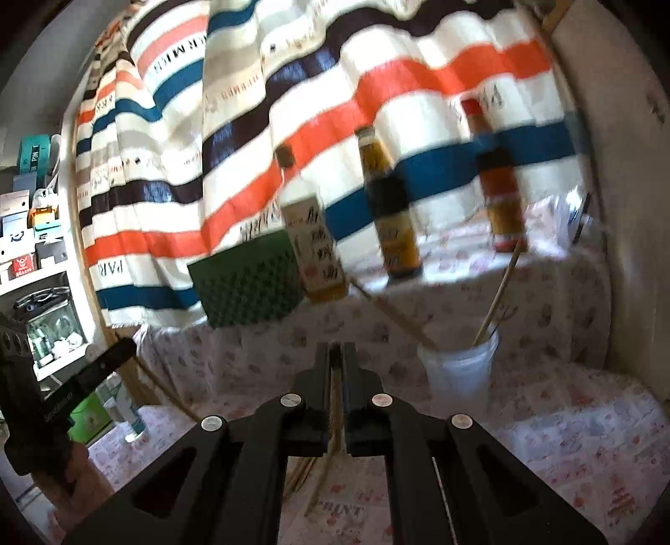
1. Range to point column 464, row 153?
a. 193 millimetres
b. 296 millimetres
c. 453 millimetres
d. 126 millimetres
b.
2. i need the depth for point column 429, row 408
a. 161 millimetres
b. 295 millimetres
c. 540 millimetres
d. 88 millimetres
b.
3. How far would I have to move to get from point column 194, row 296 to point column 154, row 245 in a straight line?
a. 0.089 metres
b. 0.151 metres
b.
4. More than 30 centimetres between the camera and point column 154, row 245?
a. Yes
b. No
a.
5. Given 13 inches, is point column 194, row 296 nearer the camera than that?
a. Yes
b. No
b.
